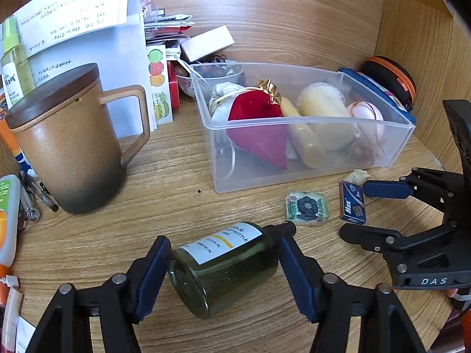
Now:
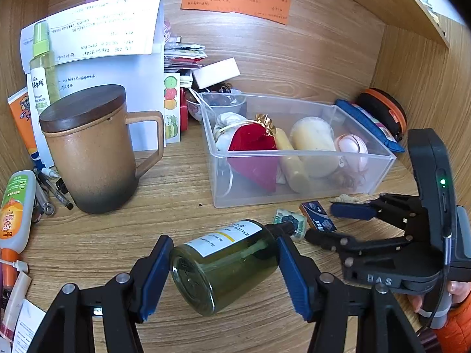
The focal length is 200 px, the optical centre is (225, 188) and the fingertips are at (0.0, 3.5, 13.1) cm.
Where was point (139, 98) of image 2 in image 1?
[121, 78]
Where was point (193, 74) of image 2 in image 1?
[181, 46]
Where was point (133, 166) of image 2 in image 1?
[117, 153]
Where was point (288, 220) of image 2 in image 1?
[303, 204]
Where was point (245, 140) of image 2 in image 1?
[247, 109]
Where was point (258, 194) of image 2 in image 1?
[267, 173]
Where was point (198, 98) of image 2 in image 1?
[189, 68]
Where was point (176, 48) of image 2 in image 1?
[159, 20]
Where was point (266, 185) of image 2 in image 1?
[275, 162]
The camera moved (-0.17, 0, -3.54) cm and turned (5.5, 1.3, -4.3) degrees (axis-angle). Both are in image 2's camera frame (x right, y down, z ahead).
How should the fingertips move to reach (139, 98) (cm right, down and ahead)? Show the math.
Match in image 1: (121, 78)
Lens distortion: too large to triangulate
Depth ≈ 22.4 cm
Right of the camera ≈ -11.2 cm
Down from the camera ≈ -11.7 cm
From the fingertips = (right, down, depth) − fingertips = (-11.2, -11.7, 22.4) − (0.0, 3.5, 13.1) = (-11.2, -15.2, 9.3) cm
If I closed now, would that point be between the fingertips? no
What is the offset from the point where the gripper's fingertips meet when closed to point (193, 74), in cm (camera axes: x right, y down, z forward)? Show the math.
Match in image 1: (181, 46)
Lens distortion: too large to triangulate
Depth ≈ 27.3 cm
Right of the camera ≈ -5.0 cm
Down from the camera ≈ -17.8 cm
From the fingertips = (right, down, depth) − fingertips = (-5.0, -17.8, 27.3) − (0.0, 3.5, 13.1) = (-5.0, -21.3, 14.2) cm
If I closed now, would that point be between the fingertips? no
